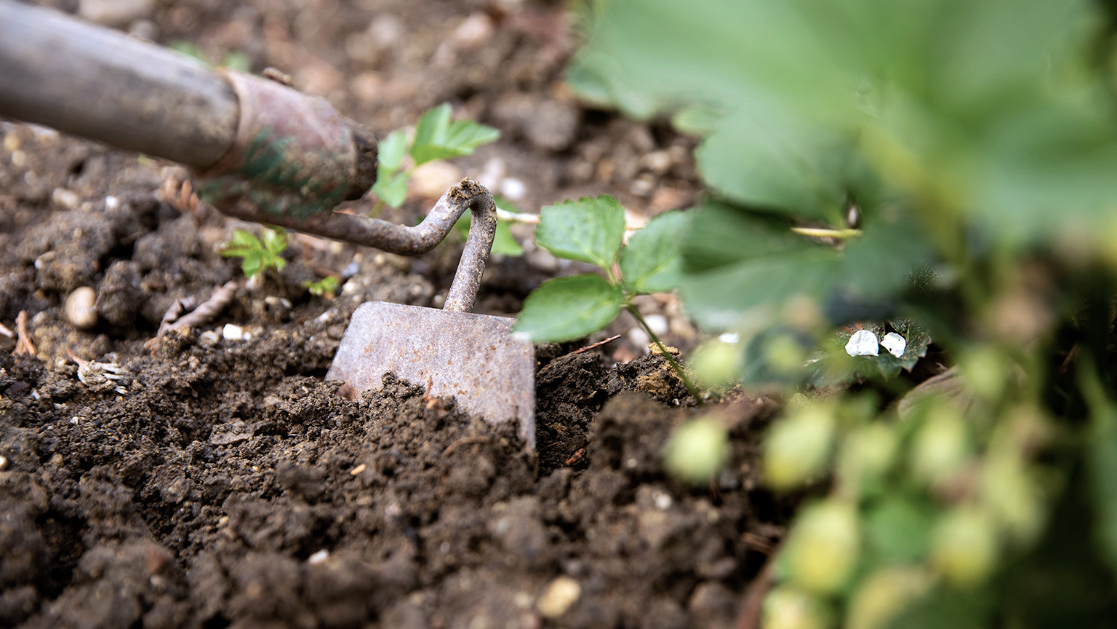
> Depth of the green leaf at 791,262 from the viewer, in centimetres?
32.9
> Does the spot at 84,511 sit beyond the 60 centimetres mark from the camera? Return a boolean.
false
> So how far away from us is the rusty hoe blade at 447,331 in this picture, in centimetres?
47.2
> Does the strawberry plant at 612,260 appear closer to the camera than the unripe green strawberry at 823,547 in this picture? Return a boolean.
false
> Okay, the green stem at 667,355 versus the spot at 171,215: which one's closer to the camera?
green stem at 667,355
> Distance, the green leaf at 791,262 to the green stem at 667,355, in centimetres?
8.3
